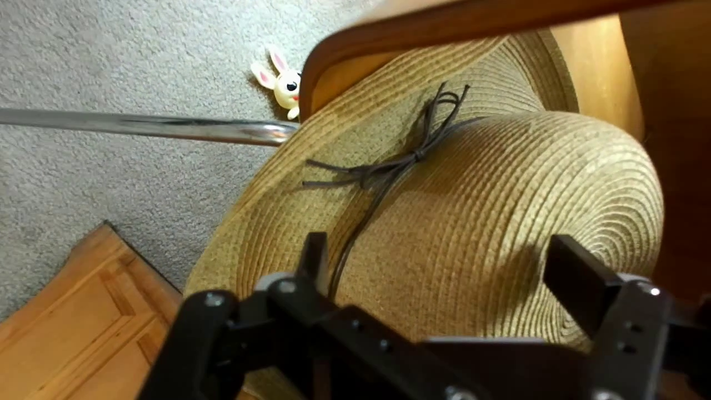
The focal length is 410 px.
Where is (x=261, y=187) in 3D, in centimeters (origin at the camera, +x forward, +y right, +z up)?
(19.9, -4.7, 0.7)

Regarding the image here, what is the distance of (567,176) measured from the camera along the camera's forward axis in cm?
17.3

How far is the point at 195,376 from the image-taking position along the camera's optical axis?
0.081 m

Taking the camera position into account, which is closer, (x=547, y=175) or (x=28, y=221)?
(x=547, y=175)

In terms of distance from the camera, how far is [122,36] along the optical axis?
0.475 m

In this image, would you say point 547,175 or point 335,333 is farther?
point 547,175

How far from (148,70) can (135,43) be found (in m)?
0.033

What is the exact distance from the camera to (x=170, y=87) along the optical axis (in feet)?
1.694

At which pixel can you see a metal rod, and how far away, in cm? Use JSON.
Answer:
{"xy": [166, 126], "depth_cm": 28.0}

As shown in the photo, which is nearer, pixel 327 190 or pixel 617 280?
pixel 617 280

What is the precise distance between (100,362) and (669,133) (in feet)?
1.927

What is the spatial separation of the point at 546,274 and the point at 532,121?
8.5cm

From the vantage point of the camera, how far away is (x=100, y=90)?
18.51 inches

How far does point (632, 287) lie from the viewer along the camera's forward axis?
116 millimetres

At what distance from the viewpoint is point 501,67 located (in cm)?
29.2

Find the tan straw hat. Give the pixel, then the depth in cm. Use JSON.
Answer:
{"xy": [472, 200], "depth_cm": 18.0}

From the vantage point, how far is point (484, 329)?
16.7 cm

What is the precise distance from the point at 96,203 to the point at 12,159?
0.090 m

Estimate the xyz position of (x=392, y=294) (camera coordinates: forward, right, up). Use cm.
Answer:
(18.7, 1.6, -4.3)
